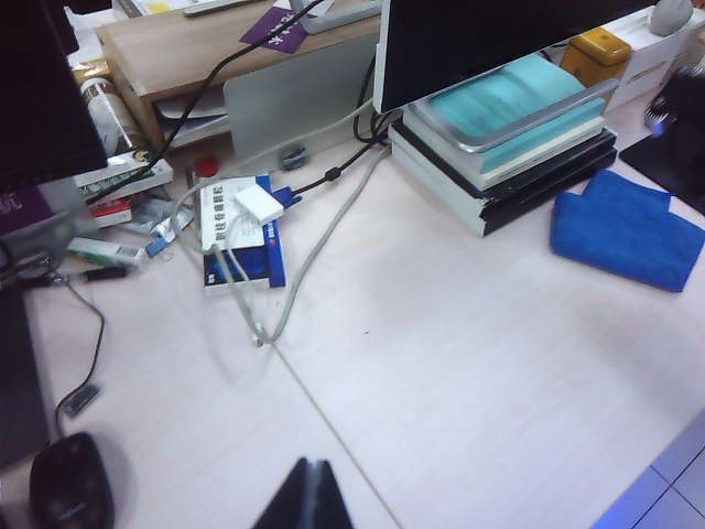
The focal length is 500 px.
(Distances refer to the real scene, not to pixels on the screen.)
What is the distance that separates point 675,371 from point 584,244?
19.2 cm

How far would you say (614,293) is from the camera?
65.1cm

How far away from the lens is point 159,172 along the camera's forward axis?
0.683 metres

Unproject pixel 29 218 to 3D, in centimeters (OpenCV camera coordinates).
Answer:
(-37.9, -5.4, 57.3)

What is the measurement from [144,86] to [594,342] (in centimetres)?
65.1

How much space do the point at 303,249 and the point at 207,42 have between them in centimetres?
34.1

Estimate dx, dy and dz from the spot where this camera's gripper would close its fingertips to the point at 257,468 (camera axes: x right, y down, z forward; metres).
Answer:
(-0.094, 0.162, 0.399)

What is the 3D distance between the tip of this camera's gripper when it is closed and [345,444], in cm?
44.3

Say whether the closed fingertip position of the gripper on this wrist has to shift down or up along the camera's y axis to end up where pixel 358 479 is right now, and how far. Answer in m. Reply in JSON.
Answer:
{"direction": "down", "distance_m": 0.172}

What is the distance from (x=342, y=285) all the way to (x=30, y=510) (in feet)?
1.274

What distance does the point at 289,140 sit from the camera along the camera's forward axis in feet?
2.438

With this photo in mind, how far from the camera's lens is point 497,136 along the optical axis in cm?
67.4

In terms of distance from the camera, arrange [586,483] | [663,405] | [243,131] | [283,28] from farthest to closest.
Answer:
1. [283,28]
2. [243,131]
3. [663,405]
4. [586,483]

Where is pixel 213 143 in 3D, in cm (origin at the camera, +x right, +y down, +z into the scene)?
(-23.2, -19.0, 78.2)

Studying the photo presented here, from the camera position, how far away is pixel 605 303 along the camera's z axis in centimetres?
64.0

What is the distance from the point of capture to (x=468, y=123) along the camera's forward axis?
27.41 inches

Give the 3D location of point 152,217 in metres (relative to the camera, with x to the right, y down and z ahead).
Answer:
(-0.285, -0.066, 0.684)

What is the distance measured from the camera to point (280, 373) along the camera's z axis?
0.559 metres

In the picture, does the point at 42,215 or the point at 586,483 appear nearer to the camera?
the point at 586,483

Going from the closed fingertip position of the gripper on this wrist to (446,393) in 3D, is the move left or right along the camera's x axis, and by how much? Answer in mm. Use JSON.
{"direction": "right", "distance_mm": 103}

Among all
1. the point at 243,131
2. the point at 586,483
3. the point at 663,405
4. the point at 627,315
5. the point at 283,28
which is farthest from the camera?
the point at 283,28

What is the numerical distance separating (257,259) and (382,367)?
0.682 feet

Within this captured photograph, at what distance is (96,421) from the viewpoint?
516 mm

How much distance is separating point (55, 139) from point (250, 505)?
13.93 inches

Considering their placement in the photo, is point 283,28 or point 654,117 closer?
point 654,117

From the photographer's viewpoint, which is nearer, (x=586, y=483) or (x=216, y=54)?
(x=586, y=483)

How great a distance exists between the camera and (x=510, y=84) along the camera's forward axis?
762 mm
